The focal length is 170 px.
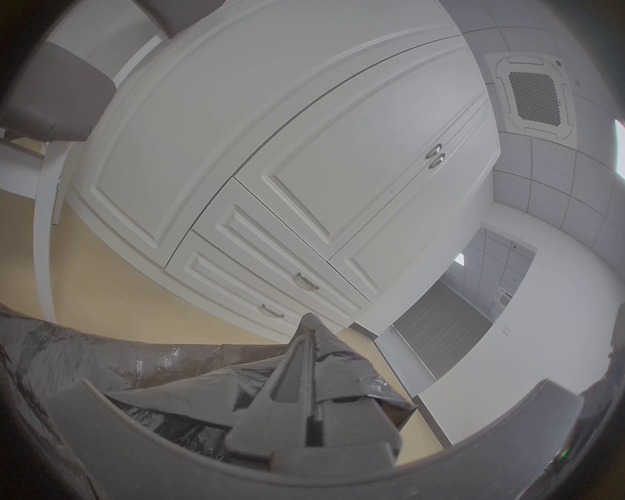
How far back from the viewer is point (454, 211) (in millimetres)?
695

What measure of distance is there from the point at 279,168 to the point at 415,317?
7373 millimetres

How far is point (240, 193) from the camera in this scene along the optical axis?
15.96 inches

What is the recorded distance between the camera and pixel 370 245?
2.033 feet

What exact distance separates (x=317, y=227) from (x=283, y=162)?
0.706ft

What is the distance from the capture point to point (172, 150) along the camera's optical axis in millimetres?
302

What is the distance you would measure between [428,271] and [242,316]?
2136 millimetres

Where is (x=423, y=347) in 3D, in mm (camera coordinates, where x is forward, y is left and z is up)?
(4894, -3999, -3471)

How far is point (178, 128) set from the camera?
11.09 inches

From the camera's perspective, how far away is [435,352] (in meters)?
4.504

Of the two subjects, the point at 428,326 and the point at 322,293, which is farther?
the point at 428,326

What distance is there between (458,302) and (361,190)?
7107 mm

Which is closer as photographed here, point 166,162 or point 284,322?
point 166,162

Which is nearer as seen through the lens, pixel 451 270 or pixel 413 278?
pixel 413 278

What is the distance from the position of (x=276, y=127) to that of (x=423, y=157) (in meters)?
0.528

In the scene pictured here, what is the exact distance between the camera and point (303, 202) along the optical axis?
47.0cm

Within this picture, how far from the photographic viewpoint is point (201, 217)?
0.399 m

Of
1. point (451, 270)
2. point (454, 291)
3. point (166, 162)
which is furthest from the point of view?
point (454, 291)

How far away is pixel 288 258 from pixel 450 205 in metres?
0.805

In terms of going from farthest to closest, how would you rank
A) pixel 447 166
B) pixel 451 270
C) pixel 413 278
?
pixel 451 270
pixel 413 278
pixel 447 166

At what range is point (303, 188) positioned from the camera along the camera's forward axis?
1.483ft

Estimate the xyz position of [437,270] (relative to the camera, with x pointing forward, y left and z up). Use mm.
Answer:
(1921, -1663, -252)

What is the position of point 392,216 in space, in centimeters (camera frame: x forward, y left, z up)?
(58.9, -29.8, 12.7)
